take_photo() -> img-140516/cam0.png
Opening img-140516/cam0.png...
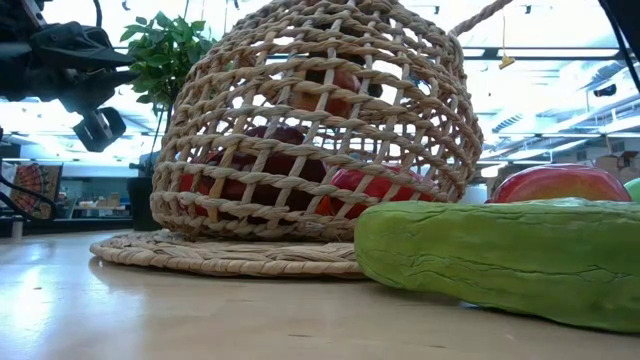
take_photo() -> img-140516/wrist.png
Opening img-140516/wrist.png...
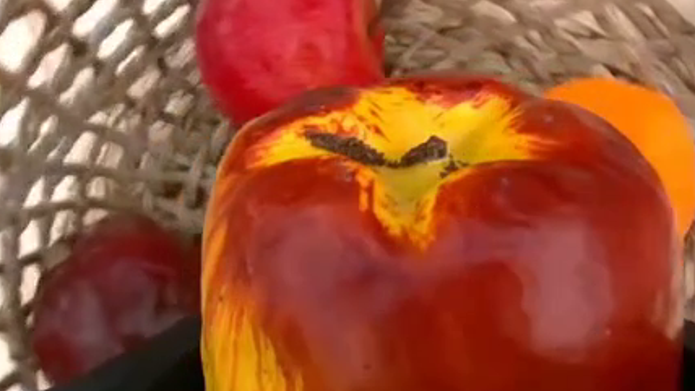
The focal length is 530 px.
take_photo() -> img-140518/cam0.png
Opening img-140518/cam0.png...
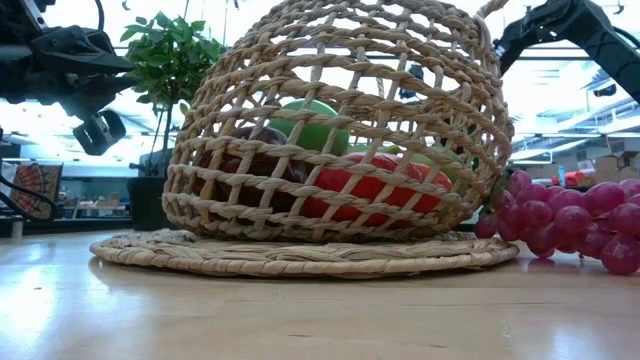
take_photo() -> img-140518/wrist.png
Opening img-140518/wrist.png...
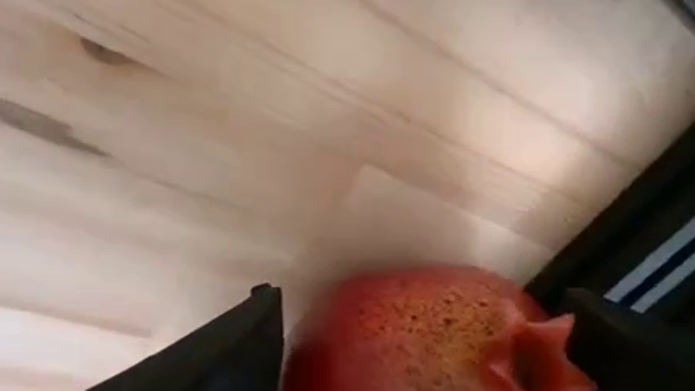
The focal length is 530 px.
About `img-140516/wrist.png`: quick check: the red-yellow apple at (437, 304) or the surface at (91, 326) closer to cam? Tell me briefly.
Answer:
The red-yellow apple at (437, 304) is in front.
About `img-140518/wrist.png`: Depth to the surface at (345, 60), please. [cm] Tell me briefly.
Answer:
About 10.6 cm.
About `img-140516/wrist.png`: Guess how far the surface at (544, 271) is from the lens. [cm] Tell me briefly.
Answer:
The camera is 6.2 cm from the surface at (544, 271).
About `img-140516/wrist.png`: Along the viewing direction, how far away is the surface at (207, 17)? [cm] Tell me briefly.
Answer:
That's 20.4 cm.
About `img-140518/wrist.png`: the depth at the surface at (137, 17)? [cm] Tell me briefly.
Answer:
The surface at (137, 17) sits about 9.4 cm away.
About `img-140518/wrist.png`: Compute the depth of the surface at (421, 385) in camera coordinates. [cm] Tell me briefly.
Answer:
9.8 cm, roughly.
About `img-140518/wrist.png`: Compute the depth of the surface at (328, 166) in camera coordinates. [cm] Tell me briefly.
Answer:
Around 12.1 cm.
